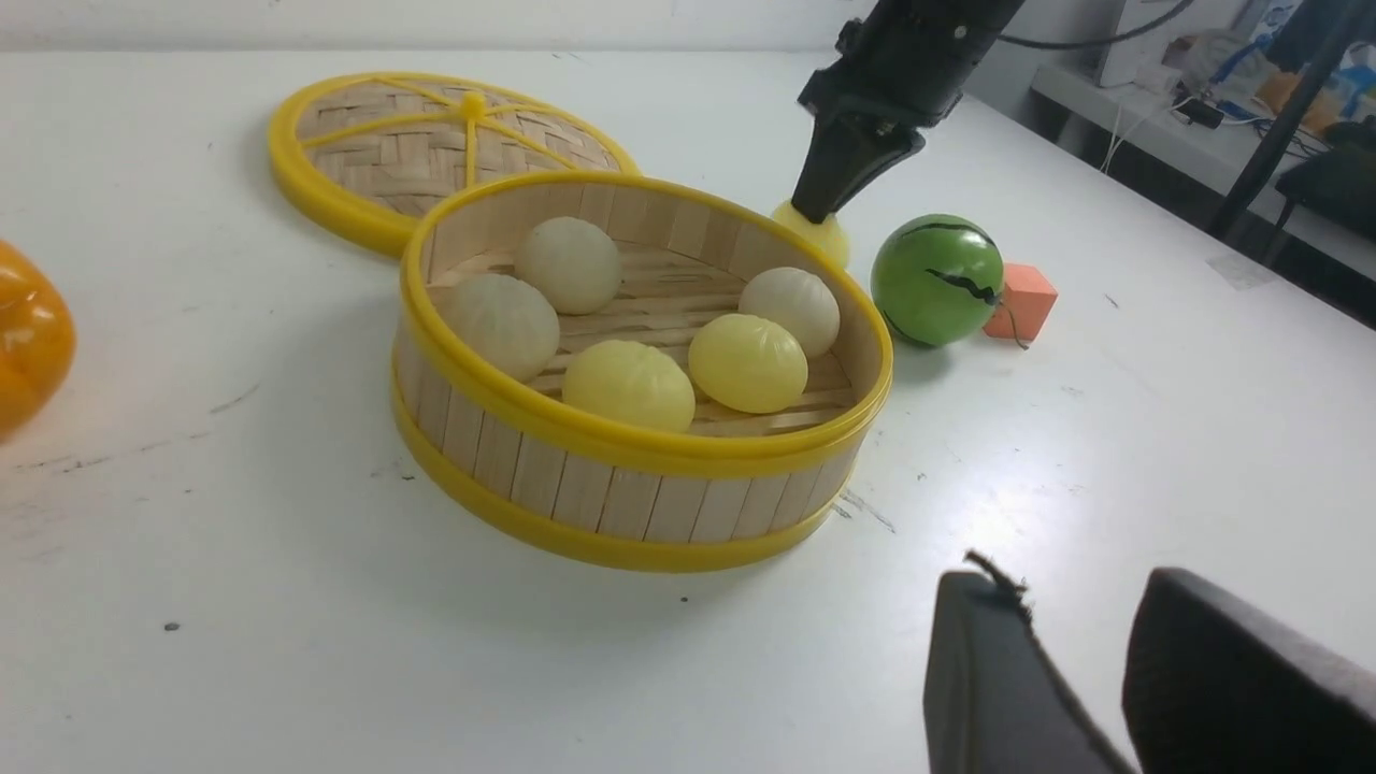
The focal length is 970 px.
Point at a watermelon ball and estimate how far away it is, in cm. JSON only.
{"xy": [939, 261], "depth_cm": 54.2}
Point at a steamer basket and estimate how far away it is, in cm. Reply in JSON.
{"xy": [632, 498], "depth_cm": 36.3}
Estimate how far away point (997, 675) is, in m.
0.09
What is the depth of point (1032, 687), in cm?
9.1
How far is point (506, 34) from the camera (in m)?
0.80
